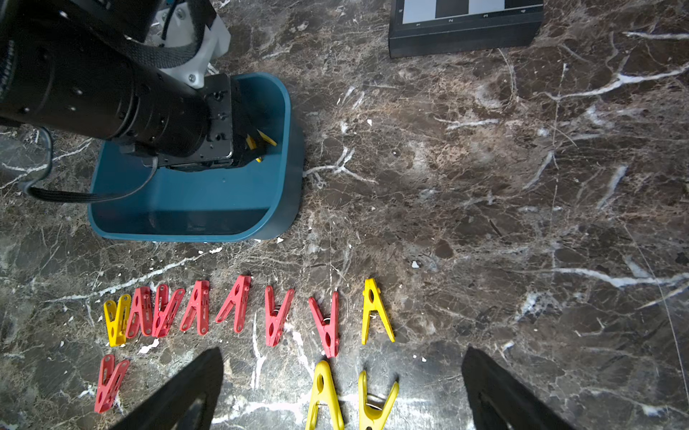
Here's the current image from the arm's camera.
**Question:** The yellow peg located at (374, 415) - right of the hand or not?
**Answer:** Yes

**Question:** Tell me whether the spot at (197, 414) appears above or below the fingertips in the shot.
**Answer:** In the shot, the spot at (197, 414) is below the fingertips.

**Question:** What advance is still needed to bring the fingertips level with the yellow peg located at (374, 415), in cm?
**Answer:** 5.4 cm from the fingertips.

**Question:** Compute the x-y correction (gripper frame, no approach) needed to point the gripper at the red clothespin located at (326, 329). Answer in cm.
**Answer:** To center the red clothespin located at (326, 329) on the tool axis, the gripper moves 1.5 cm to the left and 10.3 cm down.

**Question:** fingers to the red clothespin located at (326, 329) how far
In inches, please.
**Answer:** The red clothespin located at (326, 329) is 5.7 in away.

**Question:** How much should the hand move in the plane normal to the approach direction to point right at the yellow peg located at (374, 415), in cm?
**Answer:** To line the gripper up with the yellow peg located at (374, 415) in its own frame, it should move 2.8 cm to the right and 14.5 cm down.

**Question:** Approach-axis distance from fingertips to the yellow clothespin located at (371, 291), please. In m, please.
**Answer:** Roughly 0.121 m ahead of the tips.

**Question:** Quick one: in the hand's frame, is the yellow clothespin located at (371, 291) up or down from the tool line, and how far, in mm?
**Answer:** The gripper's vertical error to the yellow clothespin located at (371, 291), expressed in its own frame, is 76 mm down.

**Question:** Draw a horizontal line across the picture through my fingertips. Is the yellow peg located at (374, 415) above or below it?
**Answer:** The yellow peg located at (374, 415) appears below the fingertips in the picture.

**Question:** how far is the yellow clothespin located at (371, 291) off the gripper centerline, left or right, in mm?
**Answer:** 29 mm to the right, roughly.

